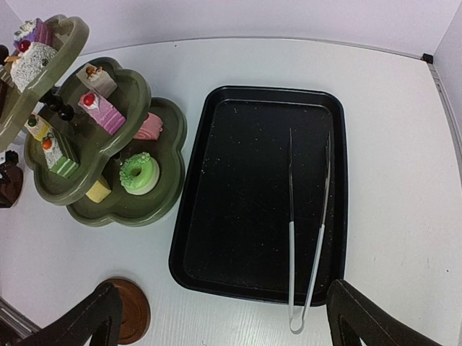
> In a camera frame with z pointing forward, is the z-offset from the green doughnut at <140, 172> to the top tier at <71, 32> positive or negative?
negative
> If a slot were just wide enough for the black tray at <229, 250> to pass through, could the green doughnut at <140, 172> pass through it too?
yes
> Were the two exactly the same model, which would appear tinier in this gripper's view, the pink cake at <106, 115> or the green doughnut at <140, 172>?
the green doughnut
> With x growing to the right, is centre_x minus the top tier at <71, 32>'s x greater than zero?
yes
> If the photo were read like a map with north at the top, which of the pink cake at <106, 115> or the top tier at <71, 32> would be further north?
the top tier
